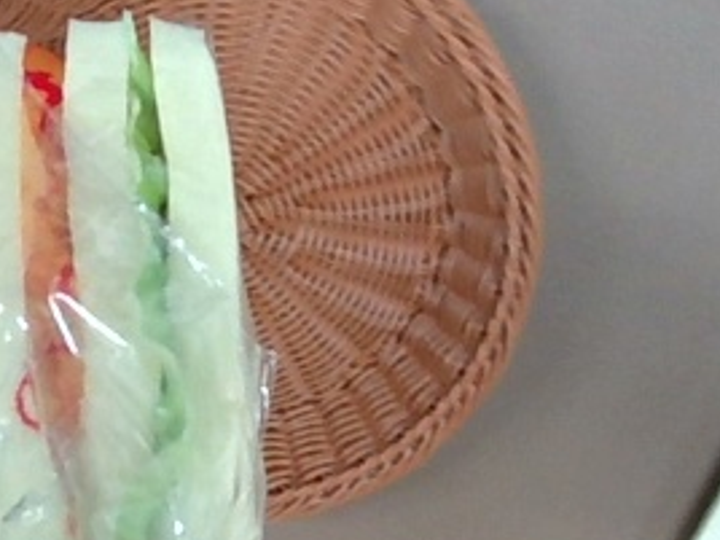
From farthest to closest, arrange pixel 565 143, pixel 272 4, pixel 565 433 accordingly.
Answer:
1. pixel 565 433
2. pixel 565 143
3. pixel 272 4

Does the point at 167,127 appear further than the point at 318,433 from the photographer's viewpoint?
No

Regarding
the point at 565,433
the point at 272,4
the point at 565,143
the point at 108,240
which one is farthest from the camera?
the point at 565,433

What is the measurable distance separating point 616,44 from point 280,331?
8.09 inches

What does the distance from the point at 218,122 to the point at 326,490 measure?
369 mm

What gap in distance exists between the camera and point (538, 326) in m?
0.53

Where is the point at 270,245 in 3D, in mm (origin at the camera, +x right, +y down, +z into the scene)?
(-45, -11, 504)

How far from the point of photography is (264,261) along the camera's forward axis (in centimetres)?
50.7

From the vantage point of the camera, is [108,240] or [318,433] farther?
[318,433]

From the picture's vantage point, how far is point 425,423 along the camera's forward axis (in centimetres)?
48.7

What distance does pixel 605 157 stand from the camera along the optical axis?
0.50 meters

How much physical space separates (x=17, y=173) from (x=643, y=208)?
40.8cm

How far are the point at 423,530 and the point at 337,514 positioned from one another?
4.7 centimetres

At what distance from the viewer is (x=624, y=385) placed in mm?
539

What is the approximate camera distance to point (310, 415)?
522 mm

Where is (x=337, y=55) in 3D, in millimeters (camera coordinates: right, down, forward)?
(-12, -97, 476)

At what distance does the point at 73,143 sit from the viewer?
14.6 centimetres

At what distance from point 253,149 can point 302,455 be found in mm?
152

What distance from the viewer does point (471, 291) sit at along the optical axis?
19.09 inches

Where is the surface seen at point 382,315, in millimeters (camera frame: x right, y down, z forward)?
(10, 23, 514)

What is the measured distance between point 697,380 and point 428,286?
14.4 cm

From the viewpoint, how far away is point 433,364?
496 millimetres

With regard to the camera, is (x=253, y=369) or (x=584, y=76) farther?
(x=584, y=76)
